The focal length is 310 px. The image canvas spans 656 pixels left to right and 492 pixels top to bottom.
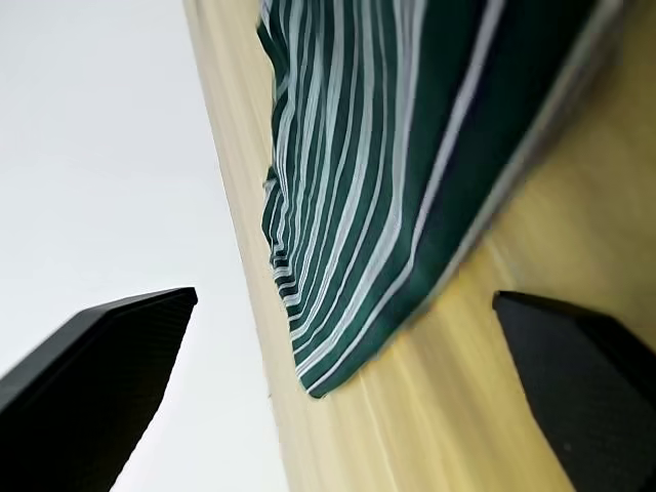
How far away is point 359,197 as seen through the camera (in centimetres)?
14.9

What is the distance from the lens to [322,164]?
18.5cm

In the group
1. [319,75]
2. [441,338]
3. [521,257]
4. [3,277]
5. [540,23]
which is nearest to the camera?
[540,23]

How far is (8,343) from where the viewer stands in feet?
1.921

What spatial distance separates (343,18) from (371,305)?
0.417ft

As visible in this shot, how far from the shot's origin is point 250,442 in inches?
25.16

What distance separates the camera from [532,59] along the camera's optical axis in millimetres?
64

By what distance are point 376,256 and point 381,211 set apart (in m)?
0.021

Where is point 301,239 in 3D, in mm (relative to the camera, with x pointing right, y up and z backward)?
(-25, 22, -244)

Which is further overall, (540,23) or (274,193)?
(274,193)

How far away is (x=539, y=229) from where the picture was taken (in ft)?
0.249

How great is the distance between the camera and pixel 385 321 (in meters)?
0.144

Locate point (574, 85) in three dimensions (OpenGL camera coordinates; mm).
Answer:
(49, 37, -63)

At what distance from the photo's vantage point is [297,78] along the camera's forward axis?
201mm

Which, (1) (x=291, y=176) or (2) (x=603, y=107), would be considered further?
(1) (x=291, y=176)

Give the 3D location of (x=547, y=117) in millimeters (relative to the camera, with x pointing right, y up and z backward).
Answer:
(47, 33, -68)

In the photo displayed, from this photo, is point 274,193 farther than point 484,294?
Yes

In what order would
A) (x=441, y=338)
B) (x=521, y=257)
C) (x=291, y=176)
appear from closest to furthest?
(x=521, y=257) < (x=441, y=338) < (x=291, y=176)

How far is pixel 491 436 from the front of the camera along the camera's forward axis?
0.100 meters

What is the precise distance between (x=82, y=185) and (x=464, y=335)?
839 millimetres

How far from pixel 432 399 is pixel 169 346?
100 millimetres

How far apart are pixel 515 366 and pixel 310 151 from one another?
0.555 ft

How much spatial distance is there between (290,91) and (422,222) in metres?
0.168
